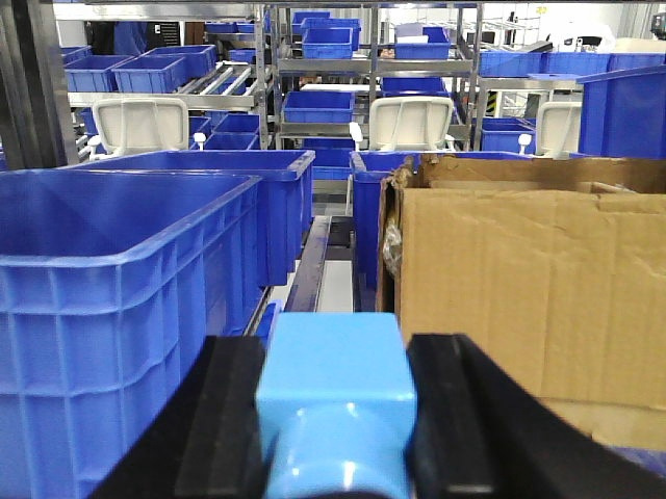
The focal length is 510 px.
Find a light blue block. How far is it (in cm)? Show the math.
Pixel: (336, 394)
Edge pixels: (257, 405), (415, 405)
Size in the image = 415 - 257 = 158 px
Physical size ≈ 2.7 cm
Distance from the camera = focal length × physical size / size in the image = 510 × 2.7 / 158 = 8.7 cm
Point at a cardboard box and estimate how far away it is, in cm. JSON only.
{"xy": [552, 276], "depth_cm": 36.9}
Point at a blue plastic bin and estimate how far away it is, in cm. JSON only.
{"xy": [622, 119], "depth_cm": 84.1}
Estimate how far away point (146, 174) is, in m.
0.663
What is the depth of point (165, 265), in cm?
33.4
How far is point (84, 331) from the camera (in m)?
0.284
